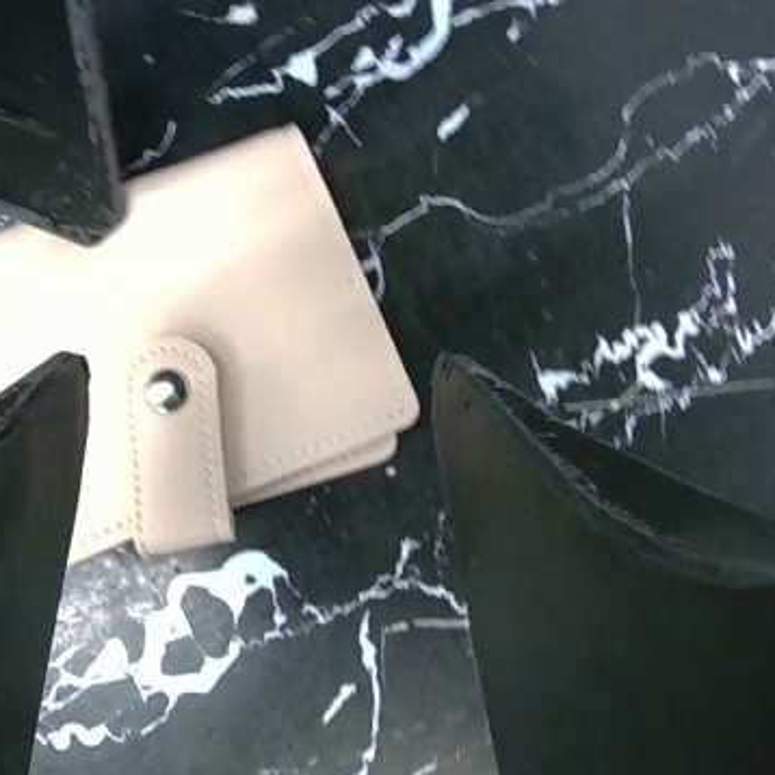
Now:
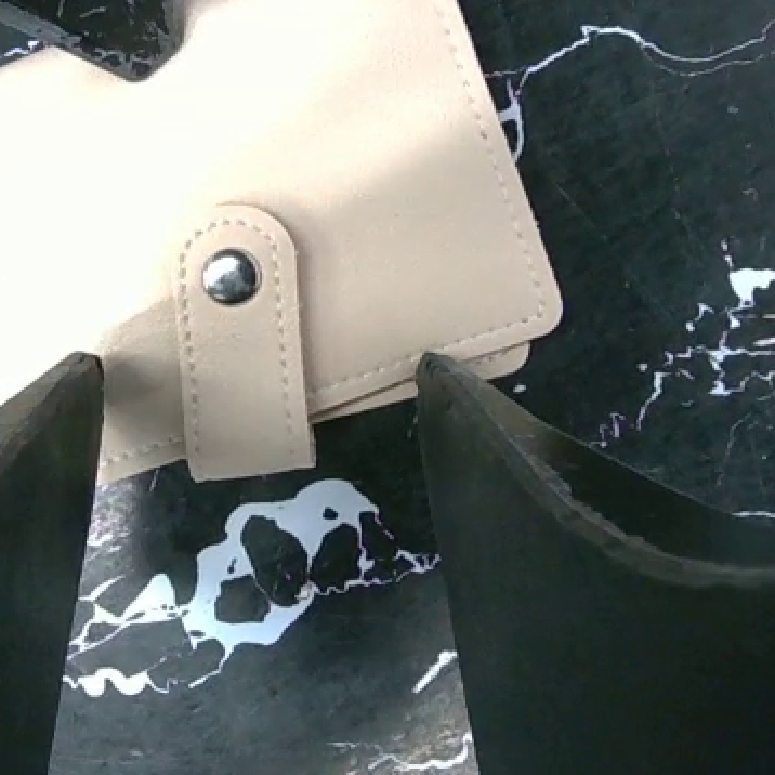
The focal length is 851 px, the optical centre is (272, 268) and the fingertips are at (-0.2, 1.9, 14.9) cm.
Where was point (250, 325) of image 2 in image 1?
[182, 429]
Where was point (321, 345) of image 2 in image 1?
[237, 444]
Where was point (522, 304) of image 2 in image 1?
[389, 405]
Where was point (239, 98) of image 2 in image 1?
[169, 260]
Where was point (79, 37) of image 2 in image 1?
[49, 219]
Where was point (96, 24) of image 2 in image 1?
[63, 210]
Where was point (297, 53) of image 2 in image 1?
[212, 226]
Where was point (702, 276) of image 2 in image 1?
[518, 378]
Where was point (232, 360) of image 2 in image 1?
[169, 457]
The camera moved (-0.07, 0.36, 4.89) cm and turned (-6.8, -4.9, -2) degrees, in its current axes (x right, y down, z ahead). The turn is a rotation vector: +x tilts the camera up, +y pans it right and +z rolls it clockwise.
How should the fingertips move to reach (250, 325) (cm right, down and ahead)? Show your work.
Match in image 1: (182, 429)
Lens distortion: small
Corrected for the turn = (182, 429) rotated by (6.8, 4.9, 2) degrees = (252, 324)
Parallax in x = 252 − 250 = 2 px, too small to triangulate
Depth by eye ≈ 14.3 cm
Right of the camera = (x − centre x) × depth ÷ focal length = (250 − 272) × 14.3 ÷ 851 = -0.4 cm
Down from the camera = (y − centre y) × depth ÷ focal length = (325 − 268) × 14.3 ÷ 851 = 1.0 cm
Offset = (right, down, depth) − fingertips = (-0.4, 1.0, 14.3) − (-0.2, 1.9, 14.9) = (-0.2, -0.9, -0.6) cm
Would closing now pinch that exact spot? maybe
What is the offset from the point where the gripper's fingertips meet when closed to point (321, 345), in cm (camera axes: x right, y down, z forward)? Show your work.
Match in image 1: (237, 444)
Lens distortion: small
Corrected for the turn = (237, 444) rotated by (6.8, 4.9, 2) degrees = (306, 341)
Parallax in x = 306 − 321 = -15 px
Pixels from centre = 306 − 272 = 34 px
Depth = (focal length × move right − pixels from centre × move ahead) ÷ parallax = (851 × (-0.07) − 34 × 4.89) ÷ (-15) = (-59.57 − 166.26) ÷ (-15) = -225.83 ÷ (-15) = 15.1 cm
Right of the camera = (x − centre x) × depth ÷ focal length = (321 − 272) × 15.1 ÷ 851 = 0.9 cm
Down from the camera = (y − centre y) × depth ÷ focal length = (345 − 268) × 15.1 ÷ 851 = 1.4 cm
Offset = (right, down, depth) − fingertips = (0.9, 1.4, 15.1) − (-0.2, 1.9, 14.9) = (1.1, -0.5, 0.2) cm
Would closing now pinch that exact spot? maybe
